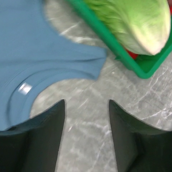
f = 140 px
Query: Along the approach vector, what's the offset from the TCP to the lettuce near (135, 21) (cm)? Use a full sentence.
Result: Measured along the approach axis, the fingertips are short of the lettuce near (135, 21) by 12.7 centimetres.
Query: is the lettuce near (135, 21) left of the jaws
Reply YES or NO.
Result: NO.
